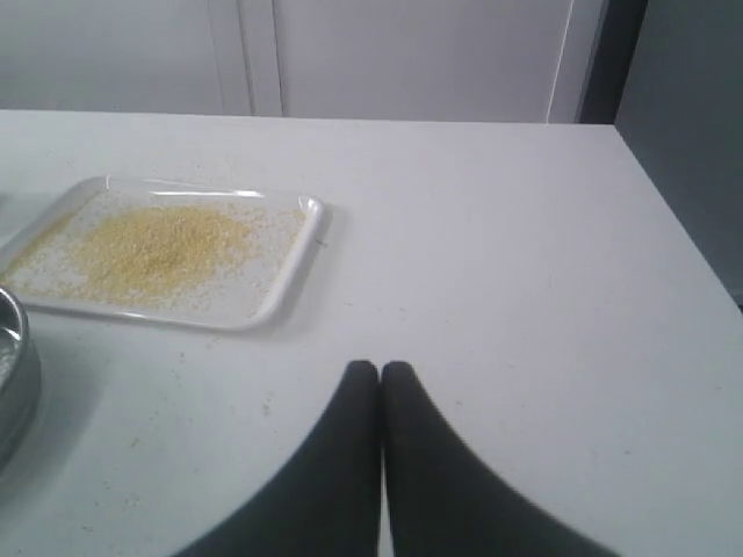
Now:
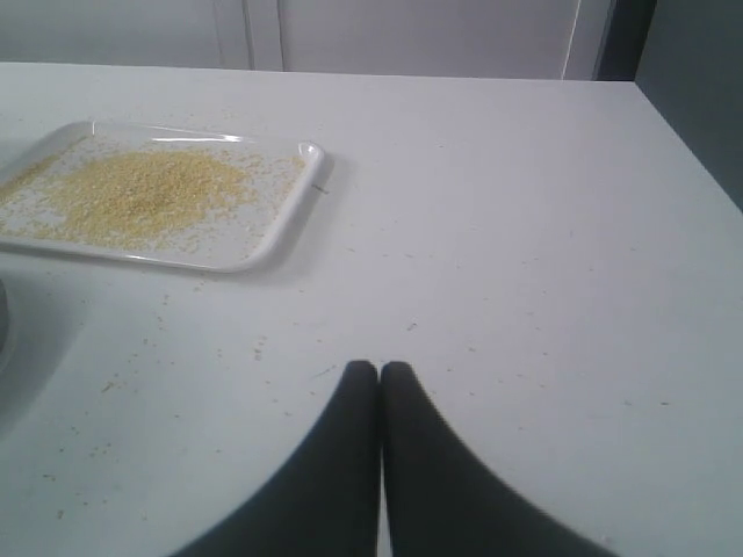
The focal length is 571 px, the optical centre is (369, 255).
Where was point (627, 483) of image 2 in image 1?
[592, 529]
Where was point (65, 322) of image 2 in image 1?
[92, 381]
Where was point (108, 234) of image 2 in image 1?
[127, 293]
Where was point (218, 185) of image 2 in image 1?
[226, 240]
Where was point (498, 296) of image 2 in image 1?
[483, 350]
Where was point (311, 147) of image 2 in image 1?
[311, 201]
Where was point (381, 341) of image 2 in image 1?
hidden
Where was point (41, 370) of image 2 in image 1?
[73, 429]
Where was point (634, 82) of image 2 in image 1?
[614, 126]
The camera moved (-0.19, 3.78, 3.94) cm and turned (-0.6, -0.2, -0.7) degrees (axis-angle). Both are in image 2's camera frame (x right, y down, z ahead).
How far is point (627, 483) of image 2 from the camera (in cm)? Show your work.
In image 1: (592, 529)
Lens distortion: small
Without the rotation = (592, 529) rotated by (0.6, 0.2, 0.7) degrees = (590, 525)
Disparity in y = 525 - 483 = 42 px
Pixels from centre = 525 - 255 = 270 px
Depth = (focal length * move down - pixels from centre * move ahead) / disparity = (571 * 3.78 - 270 * 3.94) / 42 = (2158.38 - 1063.8) / 42 = 1094.58 / 42 = 26.1 cm
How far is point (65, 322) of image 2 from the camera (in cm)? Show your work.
In image 1: (92, 381)
Lens distortion: small
Without the rotation = (92, 381) rotated by (0.6, 0.2, 0.7) degrees = (94, 371)
Disparity in y = 371 - 322 = 49 px
Pixels from centre = 371 - 255 = 116 px
Depth = (focal length * move down - pixels from centre * move ahead) / disparity = (571 * 3.78 - 116 * 3.94) / 49 = (2158.38 - 457.04) / 49 = 1701.34 / 49 = 34.7 cm
